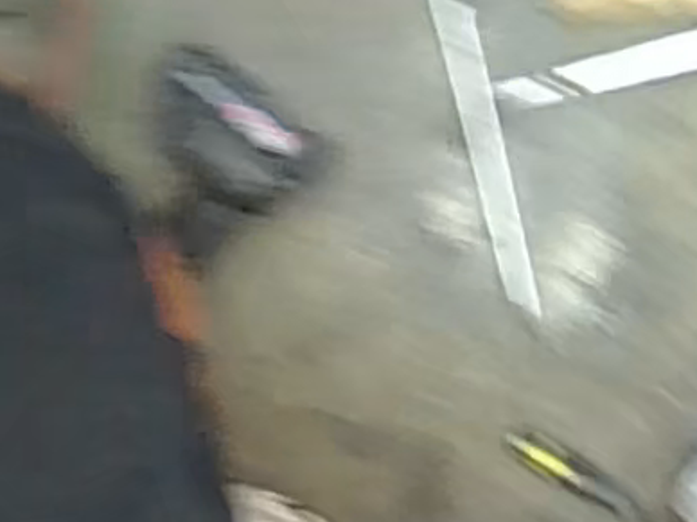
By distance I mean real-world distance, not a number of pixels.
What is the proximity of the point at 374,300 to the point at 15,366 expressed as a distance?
1.122ft

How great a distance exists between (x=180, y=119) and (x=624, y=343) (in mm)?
334

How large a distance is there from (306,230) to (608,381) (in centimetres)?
23.1

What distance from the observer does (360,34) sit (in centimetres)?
78.1

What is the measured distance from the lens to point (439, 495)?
77.8 cm

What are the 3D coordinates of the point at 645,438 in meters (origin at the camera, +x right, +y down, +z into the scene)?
(0.200, 0.119, 0.751)

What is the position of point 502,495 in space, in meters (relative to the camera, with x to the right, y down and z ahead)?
(0.105, 0.160, 0.770)

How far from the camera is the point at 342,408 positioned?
781mm

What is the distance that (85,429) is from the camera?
18.68 inches

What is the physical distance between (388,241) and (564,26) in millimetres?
192

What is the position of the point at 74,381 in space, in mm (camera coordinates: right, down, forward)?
(-114, 50, 481)

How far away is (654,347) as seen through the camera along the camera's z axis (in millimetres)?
759

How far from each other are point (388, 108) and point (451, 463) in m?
0.249

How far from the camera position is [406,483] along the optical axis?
780 mm

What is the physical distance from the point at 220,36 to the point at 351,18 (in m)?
0.093

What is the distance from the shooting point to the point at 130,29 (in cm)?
77.5

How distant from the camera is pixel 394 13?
77.7cm

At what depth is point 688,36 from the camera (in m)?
0.742
